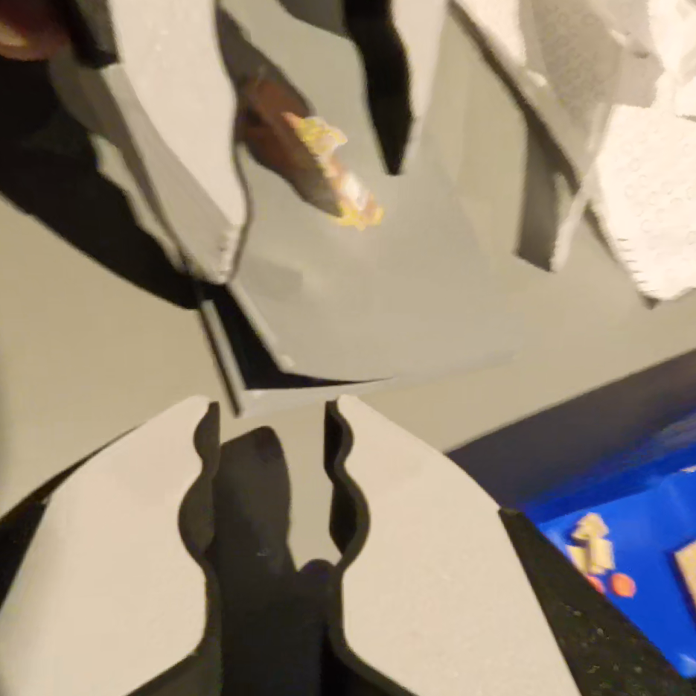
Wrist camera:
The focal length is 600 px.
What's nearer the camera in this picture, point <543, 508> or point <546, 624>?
The nearer one is point <546, 624>.
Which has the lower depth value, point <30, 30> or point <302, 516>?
Closer: point <30, 30>
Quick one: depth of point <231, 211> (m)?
Estimated at 0.142 m.
